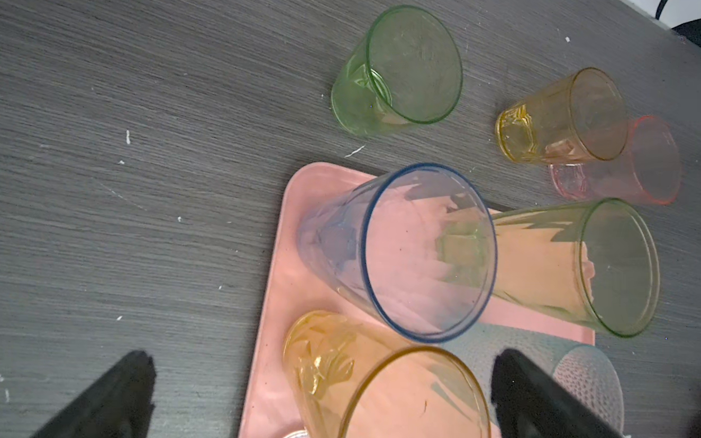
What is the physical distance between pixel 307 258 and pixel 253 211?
0.060m

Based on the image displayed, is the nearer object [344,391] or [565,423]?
[565,423]

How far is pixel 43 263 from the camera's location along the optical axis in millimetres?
223

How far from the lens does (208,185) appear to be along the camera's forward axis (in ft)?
0.885

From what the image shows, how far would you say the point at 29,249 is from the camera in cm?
22.0

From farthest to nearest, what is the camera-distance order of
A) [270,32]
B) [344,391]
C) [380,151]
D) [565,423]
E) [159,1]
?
[380,151]
[270,32]
[159,1]
[344,391]
[565,423]

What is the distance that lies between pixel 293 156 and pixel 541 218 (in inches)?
7.71

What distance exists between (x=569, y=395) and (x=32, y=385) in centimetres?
29.1

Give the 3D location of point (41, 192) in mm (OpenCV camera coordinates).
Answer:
(-209, -16, 221)

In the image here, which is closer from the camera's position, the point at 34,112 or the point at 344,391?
the point at 344,391

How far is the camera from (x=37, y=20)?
216mm

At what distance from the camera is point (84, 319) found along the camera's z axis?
0.770 ft

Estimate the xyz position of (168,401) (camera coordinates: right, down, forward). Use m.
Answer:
(-0.130, 0.119, 0.258)

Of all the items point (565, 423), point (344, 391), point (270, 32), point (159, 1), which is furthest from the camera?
point (270, 32)

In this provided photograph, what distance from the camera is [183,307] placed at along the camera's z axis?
262 millimetres

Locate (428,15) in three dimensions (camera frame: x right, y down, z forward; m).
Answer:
(0.058, -0.142, 0.253)

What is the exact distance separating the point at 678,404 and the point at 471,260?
508 millimetres

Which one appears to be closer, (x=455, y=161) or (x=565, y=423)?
(x=565, y=423)

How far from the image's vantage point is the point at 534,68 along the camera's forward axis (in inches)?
17.38

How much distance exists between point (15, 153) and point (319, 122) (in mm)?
223

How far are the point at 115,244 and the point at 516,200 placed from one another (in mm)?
397

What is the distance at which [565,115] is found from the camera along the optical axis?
0.331 meters

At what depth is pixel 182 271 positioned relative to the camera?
26.2 centimetres
